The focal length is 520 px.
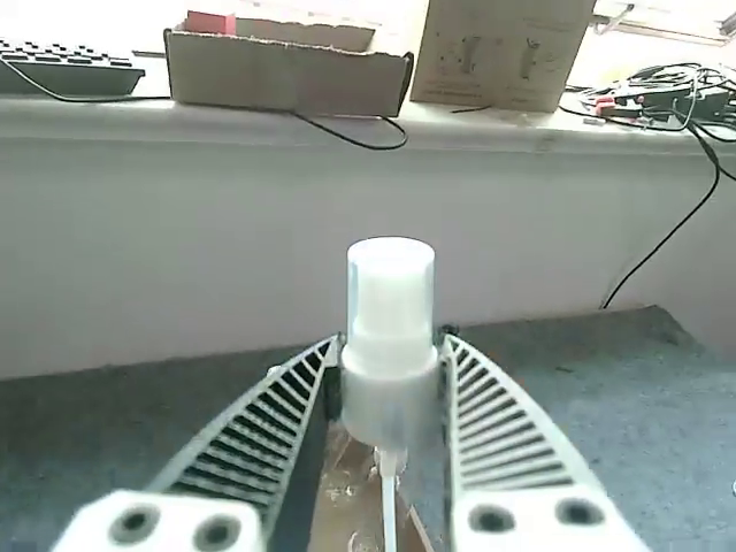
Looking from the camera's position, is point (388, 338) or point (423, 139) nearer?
point (388, 338)

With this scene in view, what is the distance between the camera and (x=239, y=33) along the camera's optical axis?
455 mm

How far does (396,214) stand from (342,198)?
0.216 feet

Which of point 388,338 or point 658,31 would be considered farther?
point 658,31

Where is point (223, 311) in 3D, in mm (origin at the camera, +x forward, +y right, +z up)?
(540, -150, -36)

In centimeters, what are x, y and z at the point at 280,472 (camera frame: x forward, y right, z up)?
(9.2, -1.6, -3.5)

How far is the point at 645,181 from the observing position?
657 millimetres

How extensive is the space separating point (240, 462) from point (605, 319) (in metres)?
0.753

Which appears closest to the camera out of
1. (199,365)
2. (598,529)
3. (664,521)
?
(598,529)

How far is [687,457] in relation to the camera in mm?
531

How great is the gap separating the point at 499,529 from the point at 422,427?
0.176 ft

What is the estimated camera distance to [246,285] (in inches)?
21.05

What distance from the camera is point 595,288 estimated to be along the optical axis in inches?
29.01

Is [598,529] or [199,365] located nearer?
[598,529]

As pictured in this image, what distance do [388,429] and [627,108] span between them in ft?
2.026

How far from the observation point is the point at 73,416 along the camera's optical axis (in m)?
0.473

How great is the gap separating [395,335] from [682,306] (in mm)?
876

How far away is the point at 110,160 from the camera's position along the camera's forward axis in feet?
1.406

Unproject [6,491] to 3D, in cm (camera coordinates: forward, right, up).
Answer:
(40.0, -28.0, -16.7)

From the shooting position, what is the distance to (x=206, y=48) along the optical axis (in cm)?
37.6

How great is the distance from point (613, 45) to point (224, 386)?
108.8cm

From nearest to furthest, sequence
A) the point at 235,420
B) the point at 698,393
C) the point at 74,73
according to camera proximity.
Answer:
1. the point at 235,420
2. the point at 74,73
3. the point at 698,393

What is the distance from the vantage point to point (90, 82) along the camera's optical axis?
1.202ft
